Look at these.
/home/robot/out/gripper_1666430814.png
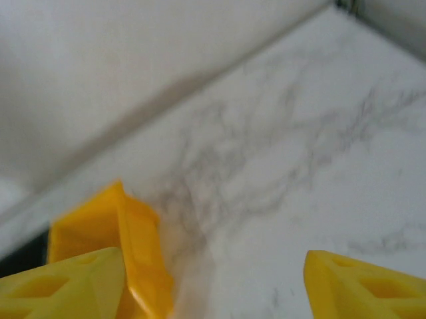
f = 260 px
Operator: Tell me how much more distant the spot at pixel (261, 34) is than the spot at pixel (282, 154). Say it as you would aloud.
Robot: eleven centimetres
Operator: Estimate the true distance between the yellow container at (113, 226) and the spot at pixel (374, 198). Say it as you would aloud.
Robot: thirty-three centimetres
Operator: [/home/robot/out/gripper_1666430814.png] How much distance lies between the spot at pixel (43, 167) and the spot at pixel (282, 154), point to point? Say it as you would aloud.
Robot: forty-six centimetres
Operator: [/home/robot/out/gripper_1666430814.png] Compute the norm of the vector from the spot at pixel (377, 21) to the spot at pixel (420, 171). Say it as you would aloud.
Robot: twenty-five centimetres
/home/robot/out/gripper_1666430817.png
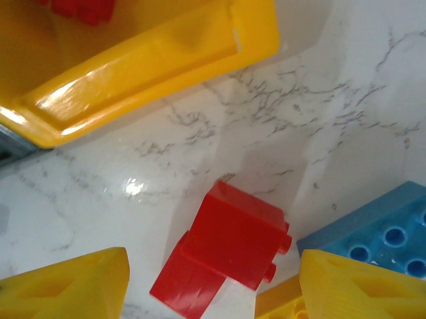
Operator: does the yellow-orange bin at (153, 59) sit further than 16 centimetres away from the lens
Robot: nope
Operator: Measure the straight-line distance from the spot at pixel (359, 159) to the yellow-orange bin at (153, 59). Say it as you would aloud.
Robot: eleven centimetres
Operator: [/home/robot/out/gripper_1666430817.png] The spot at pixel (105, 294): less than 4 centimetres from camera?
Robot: nope
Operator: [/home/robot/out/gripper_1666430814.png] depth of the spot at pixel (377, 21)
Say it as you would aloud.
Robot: thirty-eight centimetres
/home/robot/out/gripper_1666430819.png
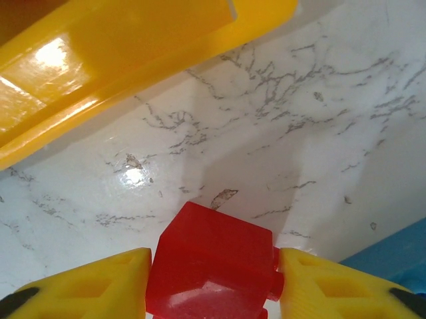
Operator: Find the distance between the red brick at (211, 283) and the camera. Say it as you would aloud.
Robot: eight centimetres
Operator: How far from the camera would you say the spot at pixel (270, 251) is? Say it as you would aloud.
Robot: nine centimetres
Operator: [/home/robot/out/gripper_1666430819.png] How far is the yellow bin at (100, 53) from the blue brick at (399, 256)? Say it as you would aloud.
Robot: eleven centimetres
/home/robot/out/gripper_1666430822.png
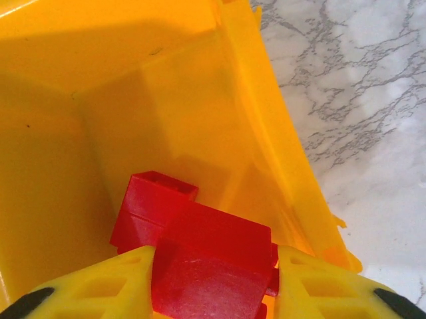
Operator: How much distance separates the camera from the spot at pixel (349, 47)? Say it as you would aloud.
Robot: fifteen centimetres
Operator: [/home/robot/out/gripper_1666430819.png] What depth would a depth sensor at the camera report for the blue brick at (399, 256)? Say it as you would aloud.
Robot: nine centimetres
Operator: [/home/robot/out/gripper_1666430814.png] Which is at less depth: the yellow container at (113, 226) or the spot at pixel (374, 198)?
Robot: the spot at pixel (374, 198)
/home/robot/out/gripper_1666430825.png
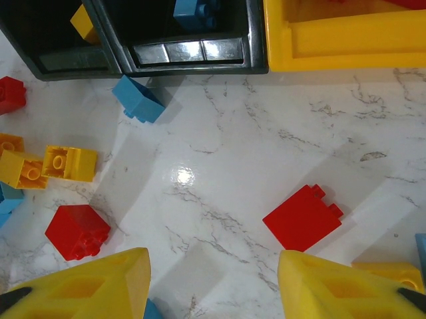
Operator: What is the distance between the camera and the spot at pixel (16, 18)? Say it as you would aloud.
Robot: twenty-three centimetres
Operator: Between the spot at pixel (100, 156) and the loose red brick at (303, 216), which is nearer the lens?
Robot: the loose red brick at (303, 216)
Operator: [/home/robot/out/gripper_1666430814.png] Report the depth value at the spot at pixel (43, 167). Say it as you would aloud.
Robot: fifty-one centimetres
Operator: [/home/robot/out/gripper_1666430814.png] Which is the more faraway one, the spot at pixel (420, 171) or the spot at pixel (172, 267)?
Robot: the spot at pixel (172, 267)
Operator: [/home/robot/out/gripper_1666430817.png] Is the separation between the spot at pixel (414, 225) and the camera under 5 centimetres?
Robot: nope
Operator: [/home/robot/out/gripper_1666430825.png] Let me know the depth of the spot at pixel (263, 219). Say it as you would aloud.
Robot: eighteen centimetres
